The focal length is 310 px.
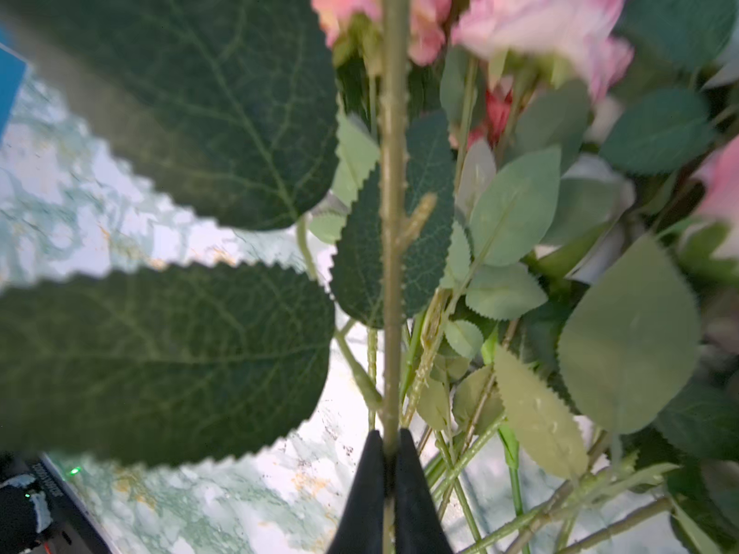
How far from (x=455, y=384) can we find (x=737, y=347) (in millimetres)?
134

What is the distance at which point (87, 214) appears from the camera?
304mm

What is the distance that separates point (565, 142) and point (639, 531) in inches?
8.60

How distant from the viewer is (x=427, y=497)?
0.064 meters

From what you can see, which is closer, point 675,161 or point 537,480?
point 675,161

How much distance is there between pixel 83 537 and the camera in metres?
0.307

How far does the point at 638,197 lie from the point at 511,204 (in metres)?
0.066

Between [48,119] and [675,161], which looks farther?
[48,119]

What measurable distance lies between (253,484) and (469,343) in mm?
216

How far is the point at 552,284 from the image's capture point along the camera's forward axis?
0.535 feet

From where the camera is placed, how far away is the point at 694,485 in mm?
130

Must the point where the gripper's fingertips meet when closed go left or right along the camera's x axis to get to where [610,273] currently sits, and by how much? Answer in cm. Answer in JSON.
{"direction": "right", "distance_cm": 8.3}

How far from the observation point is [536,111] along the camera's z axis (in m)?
0.142

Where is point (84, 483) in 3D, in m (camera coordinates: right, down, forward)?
(-0.279, 0.188, 0.315)

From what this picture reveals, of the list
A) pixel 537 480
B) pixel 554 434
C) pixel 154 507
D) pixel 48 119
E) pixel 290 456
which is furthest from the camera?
pixel 48 119

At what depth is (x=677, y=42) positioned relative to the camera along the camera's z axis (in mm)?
120

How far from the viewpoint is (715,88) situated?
0.124 metres

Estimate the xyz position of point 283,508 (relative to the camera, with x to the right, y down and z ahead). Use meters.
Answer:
(-0.068, 0.172, 0.252)

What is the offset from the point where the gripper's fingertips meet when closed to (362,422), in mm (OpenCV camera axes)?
(-8, 51, 135)

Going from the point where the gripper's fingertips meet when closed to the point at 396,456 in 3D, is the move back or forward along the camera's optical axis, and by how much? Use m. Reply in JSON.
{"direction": "back", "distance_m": 0.019}

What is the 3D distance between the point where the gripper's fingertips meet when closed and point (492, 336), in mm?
107

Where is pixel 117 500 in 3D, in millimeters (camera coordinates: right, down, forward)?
(-237, 196, 303)

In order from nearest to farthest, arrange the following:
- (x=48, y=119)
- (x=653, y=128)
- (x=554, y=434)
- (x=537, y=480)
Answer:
(x=653, y=128)
(x=554, y=434)
(x=537, y=480)
(x=48, y=119)

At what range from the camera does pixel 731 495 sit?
11.6 cm

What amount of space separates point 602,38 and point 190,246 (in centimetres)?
29.8

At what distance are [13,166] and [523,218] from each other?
1.595ft

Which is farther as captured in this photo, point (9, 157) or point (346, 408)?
point (9, 157)
